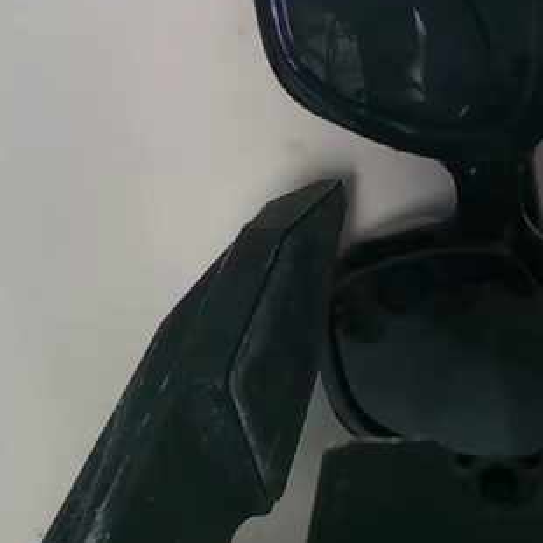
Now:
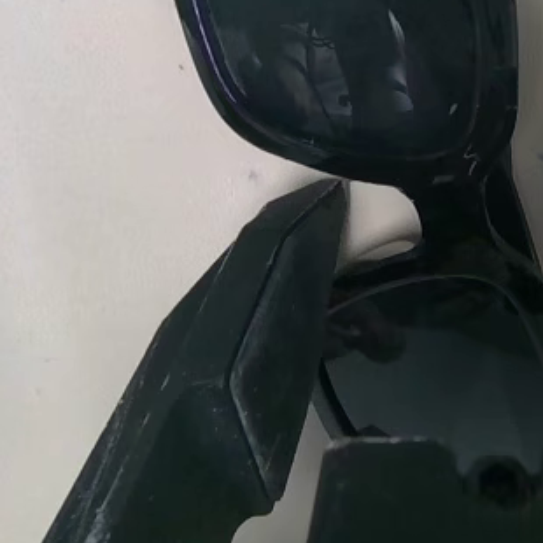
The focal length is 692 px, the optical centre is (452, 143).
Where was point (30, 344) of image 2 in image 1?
[52, 290]
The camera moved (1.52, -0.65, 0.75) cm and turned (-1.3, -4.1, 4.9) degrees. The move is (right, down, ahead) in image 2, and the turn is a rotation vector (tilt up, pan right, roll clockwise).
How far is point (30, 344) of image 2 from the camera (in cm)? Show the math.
Match in image 1: (52, 290)
Lens distortion: too large to triangulate
Depth: about 12.7 cm
